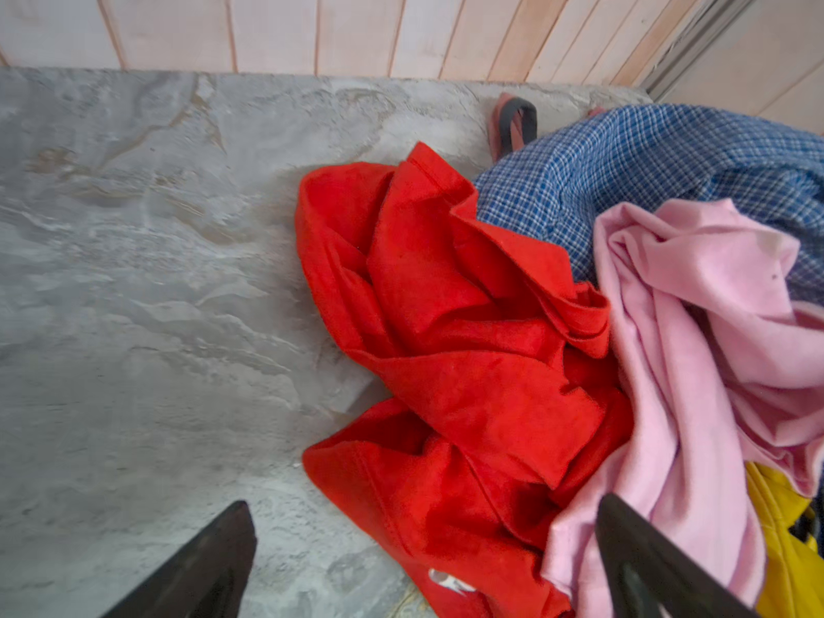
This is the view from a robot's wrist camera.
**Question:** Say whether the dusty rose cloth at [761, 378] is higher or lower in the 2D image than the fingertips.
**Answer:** Higher

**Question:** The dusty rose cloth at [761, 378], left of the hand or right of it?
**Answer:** Right

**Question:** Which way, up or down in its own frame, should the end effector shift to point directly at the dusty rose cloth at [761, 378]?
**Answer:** Down

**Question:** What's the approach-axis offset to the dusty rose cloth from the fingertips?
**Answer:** 86 millimetres

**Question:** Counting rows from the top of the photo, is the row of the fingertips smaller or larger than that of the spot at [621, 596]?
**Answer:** Smaller

